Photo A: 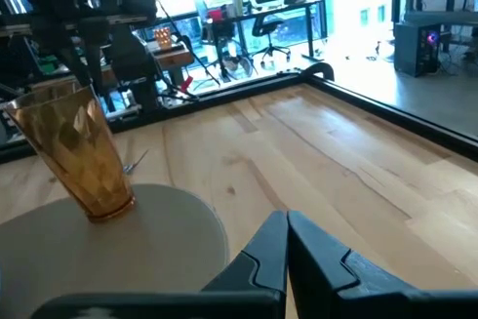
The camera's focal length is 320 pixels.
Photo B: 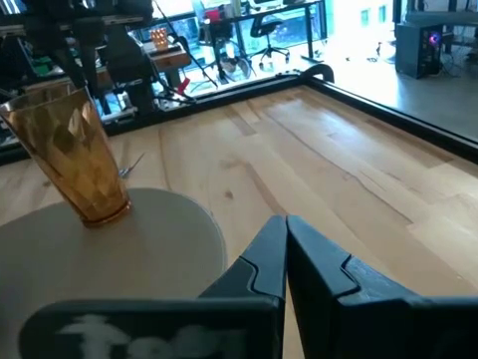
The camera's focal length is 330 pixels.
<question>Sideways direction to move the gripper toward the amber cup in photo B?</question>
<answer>left</answer>
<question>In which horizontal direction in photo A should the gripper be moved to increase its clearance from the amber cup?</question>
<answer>right</answer>
